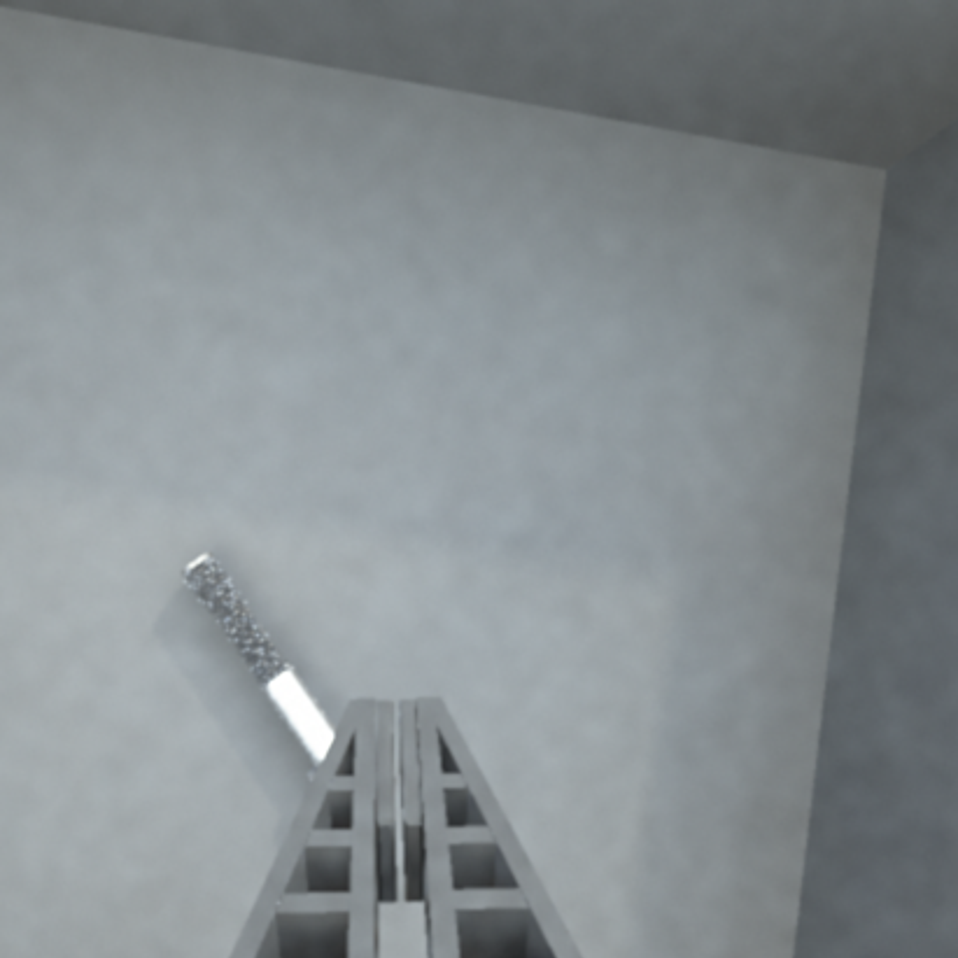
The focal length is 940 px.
if the hand moves 42 mm straight ahead, does it still fall short of the bolt
(Y/N) Answer: Y.
Left of the end effector or right of it, where's the bolt? Answer: left
The spot at pixel (423, 308) closer than 300 mm to the fingertips? (Y/N) Answer: Y.
Please give the three-axis offset from the jaws to the bin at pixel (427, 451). I need it in mm. Number only. Count right and up and forward as positive. Answer: (9, 1, 98)
How far forward is the spot at pixel (504, 52), measured from the fingertips along where the gripper points in mm? Number only. Answer: 123
